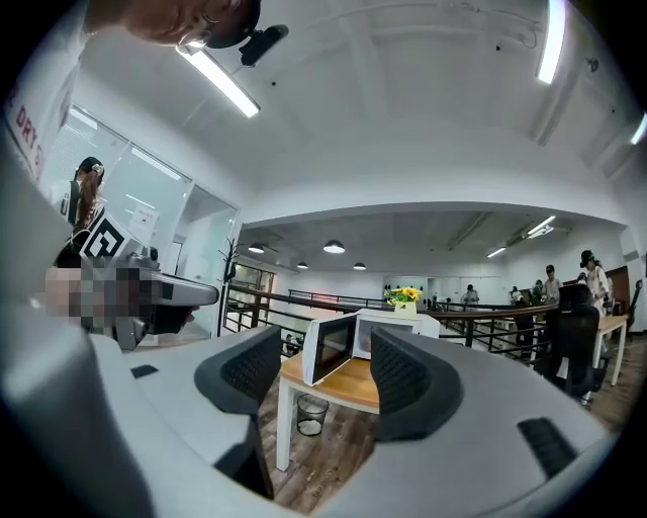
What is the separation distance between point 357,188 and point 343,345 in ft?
5.017

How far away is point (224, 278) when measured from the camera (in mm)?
1849

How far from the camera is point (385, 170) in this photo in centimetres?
149.8

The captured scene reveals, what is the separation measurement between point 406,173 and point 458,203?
1.976 feet

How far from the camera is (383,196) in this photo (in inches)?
56.01

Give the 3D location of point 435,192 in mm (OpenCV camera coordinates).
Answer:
(1042, -603, 1209)

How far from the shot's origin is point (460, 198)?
1.089 metres

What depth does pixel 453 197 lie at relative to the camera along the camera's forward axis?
1.120 metres

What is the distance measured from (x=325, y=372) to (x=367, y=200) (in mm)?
1479

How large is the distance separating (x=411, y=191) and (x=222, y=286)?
8.226 feet

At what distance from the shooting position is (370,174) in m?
1.562

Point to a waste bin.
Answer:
(311, 414)

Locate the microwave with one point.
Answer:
(427, 326)

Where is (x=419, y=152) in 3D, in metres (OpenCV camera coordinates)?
(1.064, -1.182, 1.381)

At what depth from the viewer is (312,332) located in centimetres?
43.2

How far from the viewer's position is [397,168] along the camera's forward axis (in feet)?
4.734
